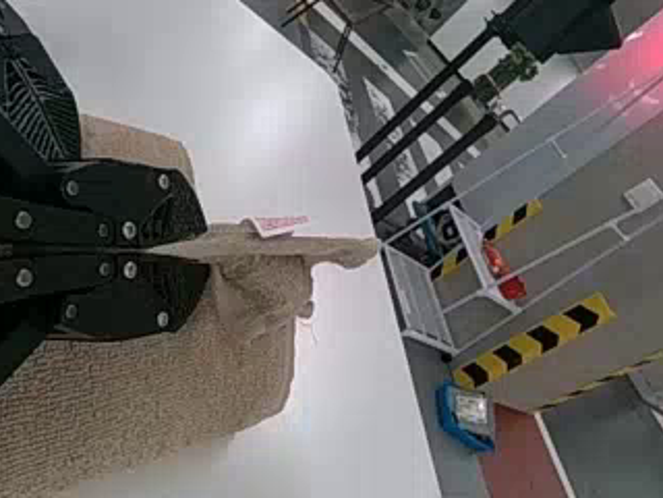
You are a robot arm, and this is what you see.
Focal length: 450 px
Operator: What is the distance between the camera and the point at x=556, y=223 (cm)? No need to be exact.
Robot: approximately 213cm
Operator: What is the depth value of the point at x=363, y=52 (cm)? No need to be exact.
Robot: approximately 510cm
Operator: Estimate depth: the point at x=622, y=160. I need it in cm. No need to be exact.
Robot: approximately 198cm
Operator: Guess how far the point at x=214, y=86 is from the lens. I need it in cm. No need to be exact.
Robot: approximately 52cm
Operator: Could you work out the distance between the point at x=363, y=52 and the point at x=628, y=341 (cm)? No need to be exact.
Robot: approximately 419cm
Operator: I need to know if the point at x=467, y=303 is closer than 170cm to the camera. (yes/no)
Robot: no
